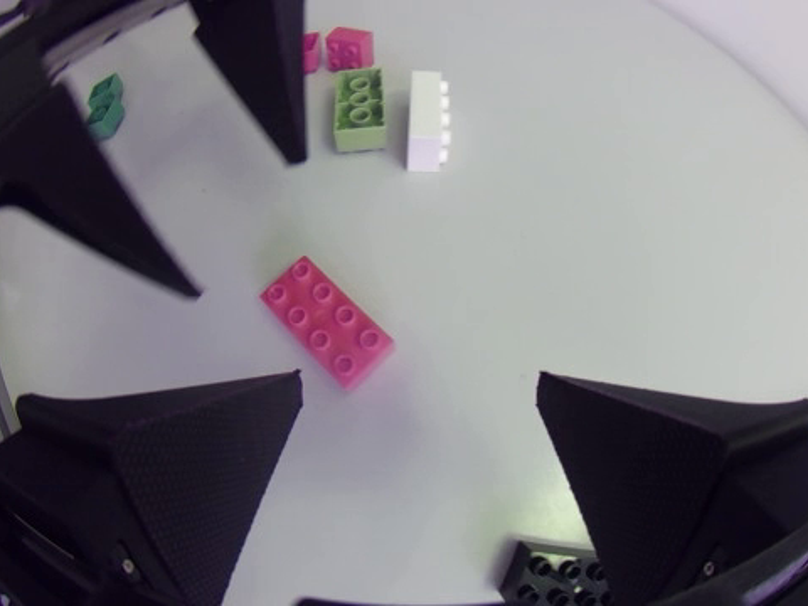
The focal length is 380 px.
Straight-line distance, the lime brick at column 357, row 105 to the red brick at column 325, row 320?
~13.7 cm
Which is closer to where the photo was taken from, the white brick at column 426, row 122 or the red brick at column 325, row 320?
the red brick
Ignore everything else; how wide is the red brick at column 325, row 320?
~3.0 cm
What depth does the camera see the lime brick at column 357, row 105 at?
~21.9 cm
